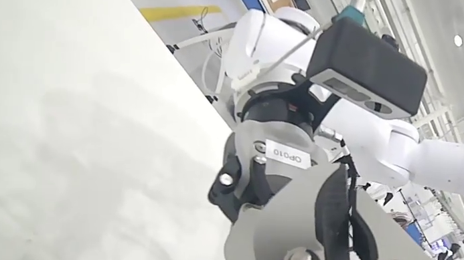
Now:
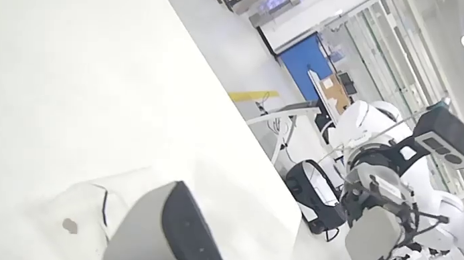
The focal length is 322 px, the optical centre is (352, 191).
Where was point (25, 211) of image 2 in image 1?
out of view
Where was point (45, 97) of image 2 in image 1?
out of view
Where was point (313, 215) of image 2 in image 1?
hidden
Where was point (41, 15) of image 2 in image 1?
out of view
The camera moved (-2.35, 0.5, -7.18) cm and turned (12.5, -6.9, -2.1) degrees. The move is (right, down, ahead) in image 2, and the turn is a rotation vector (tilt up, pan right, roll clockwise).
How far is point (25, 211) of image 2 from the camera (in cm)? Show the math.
Same point in image 1: out of view, so can't triangulate
Depth ≈ 21.0 cm
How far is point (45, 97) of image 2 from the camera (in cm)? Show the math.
Same point in image 1: out of view, so can't triangulate
Depth ≈ 27.0 cm
